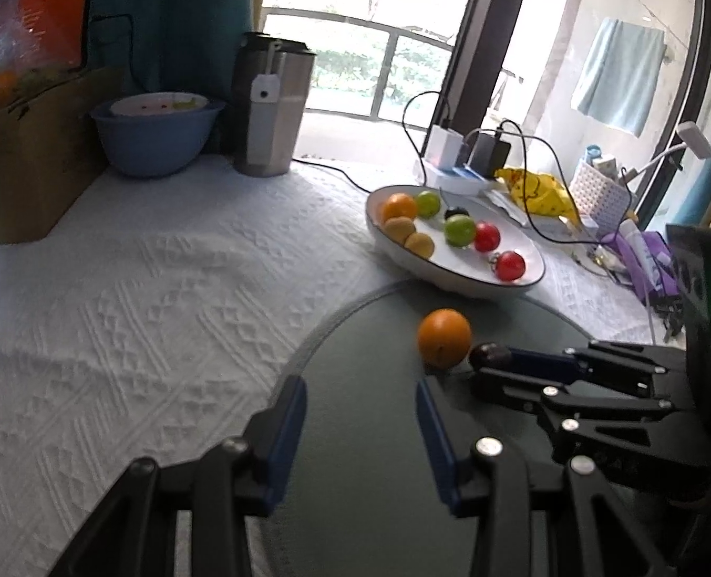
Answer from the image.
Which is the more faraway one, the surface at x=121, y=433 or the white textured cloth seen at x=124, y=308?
white textured cloth seen at x=124, y=308

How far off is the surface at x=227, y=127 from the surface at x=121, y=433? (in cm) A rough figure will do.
36

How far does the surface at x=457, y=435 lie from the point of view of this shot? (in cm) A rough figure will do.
8

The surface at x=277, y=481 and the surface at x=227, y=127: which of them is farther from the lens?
surface at x=227, y=127

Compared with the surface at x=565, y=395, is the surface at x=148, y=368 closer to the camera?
nope

